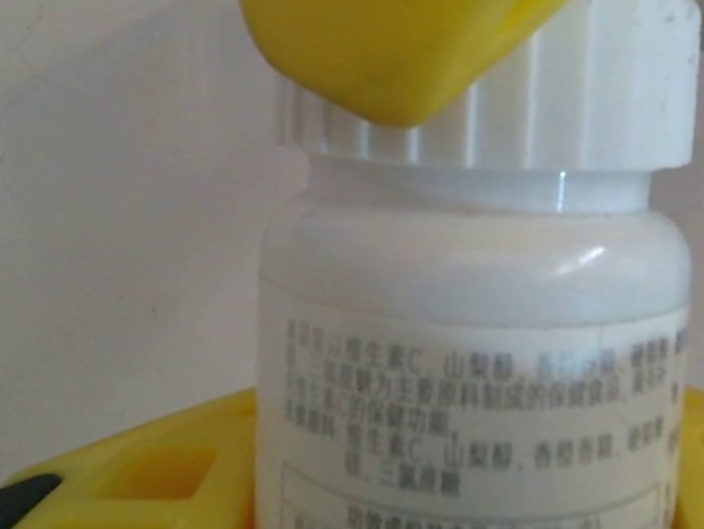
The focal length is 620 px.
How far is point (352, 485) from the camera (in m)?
0.050
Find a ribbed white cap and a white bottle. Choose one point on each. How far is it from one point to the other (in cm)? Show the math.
Ribbed white cap: at (593, 96), depth ≈ 5.0 cm
White bottle: at (476, 284), depth ≈ 4.8 cm
Offset in the image plane ≈ 1.8 cm
Depth offset = 5.0 - 4.8 = 0.2 cm
Straight-line distance = √(offset in the image plane² + depth offset²) = √(1.8² + 0.2²) = 1.8 cm
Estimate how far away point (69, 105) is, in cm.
33.6
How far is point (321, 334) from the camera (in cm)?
5.1
